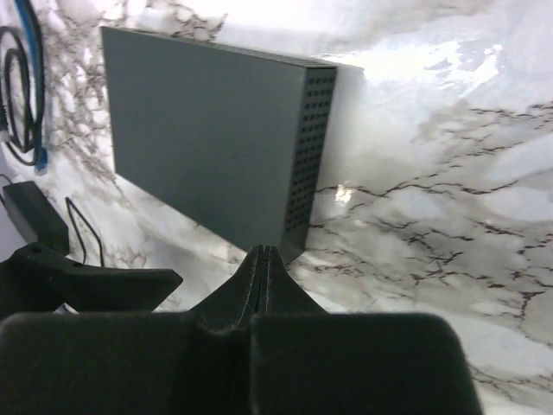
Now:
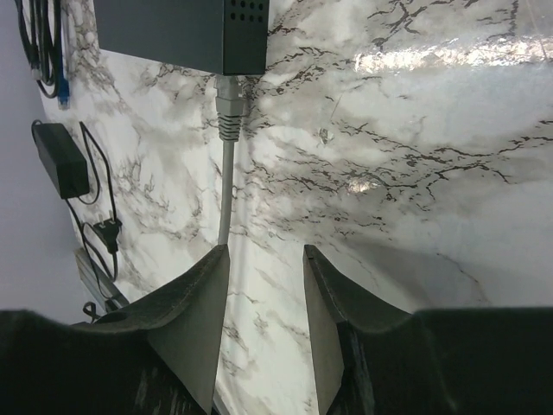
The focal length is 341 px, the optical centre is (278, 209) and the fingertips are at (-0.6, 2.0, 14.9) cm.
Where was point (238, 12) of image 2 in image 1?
[292, 225]
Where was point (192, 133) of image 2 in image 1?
[215, 260]
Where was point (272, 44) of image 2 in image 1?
[313, 235]
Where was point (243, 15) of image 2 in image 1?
[294, 225]
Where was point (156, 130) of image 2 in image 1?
[170, 240]
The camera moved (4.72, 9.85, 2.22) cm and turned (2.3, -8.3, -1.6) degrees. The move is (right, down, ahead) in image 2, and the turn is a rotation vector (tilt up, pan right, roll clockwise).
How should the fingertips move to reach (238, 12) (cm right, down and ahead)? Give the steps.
Match in image 1: (292, 225)
Lens distortion: small
Without the rotation = (292, 225) rotated by (-2.3, 8.3, 1.6) degrees = (342, 240)
Parallax in y = 240 - 12 = 228 px
Pixels from centre = 240 - 209 = 31 px
Depth = (focal length * move down - pixels from centre * move ahead) / parallax = (341 * 9.85 - 31 * 2.22) / 228 = (3358.85 - 68.82) / 228 = 3290.03 / 228 = 14.4 cm
Right of the camera = (x - centre x) * depth / focal length = (238 - 278) * 14.4 / 341 = -1.7 cm
Down from the camera = (y - centre y) * depth / focal length = (12 - 209) * 14.4 / 341 = -8.3 cm
Offset = (right, down, depth) - fingertips = (-1.7, -8.3, 14.4) - (-0.6, 2.0, 14.9) = (-1.1, -10.3, -0.5) cm
Is that point where the fingertips would close? no
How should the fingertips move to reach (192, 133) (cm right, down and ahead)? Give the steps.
Match in image 1: (215, 260)
Lens distortion: small
Without the rotation = (215, 260) rotated by (-2.3, 8.3, 1.6) degrees = (263, 272)
Parallax in y = 272 - 133 = 139 px
Pixels from centre = 272 - 209 = 63 px
Depth = (focal length * move down - pixels from centre * move ahead) / parallax = (341 * 9.85 - 63 * 2.22) / 139 = (3358.85 - 139.86) / 139 = 3218.99 / 139 = 23.2 cm
Right of the camera = (x - centre x) * depth / focal length = (192 - 278) * 23.2 / 341 = -5.9 cm
Down from the camera = (y - centre y) * depth / focal length = (133 - 209) * 23.2 / 341 = -5.2 cm
Offset = (right, down, depth) - fingertips = (-5.9, -5.2, 23.2) - (-0.6, 2.0, 14.9) = (-5.3, -7.2, 8.3) cm
Is that point where the fingertips would close? no
